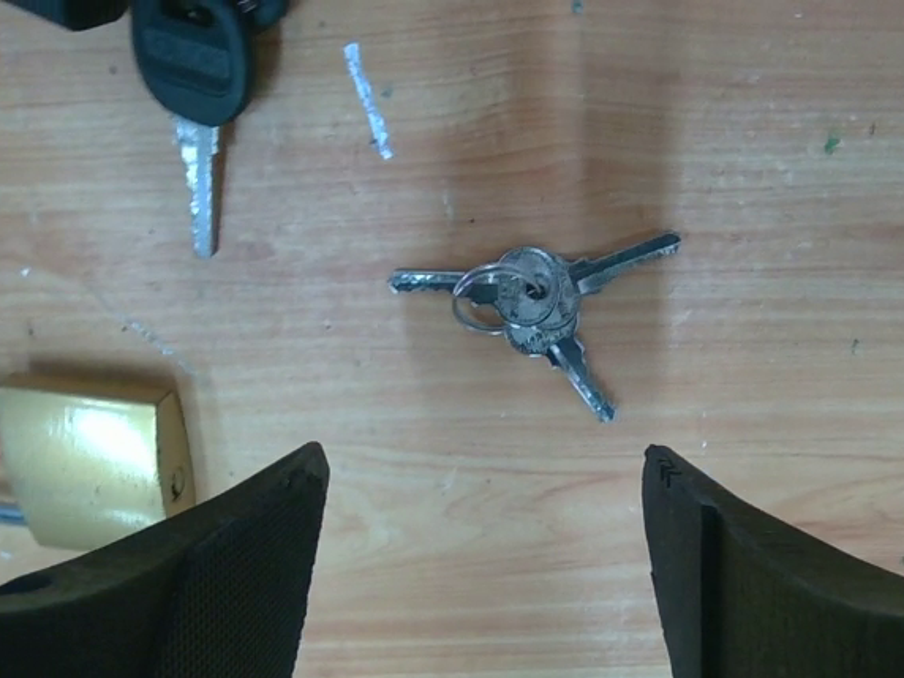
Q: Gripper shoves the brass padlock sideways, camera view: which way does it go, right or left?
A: left
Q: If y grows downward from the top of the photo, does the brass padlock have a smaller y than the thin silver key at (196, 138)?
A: no
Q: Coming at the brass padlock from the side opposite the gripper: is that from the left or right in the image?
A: left
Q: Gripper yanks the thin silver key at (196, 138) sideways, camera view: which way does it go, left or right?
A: right
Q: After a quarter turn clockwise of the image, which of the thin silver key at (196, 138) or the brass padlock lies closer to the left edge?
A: the brass padlock
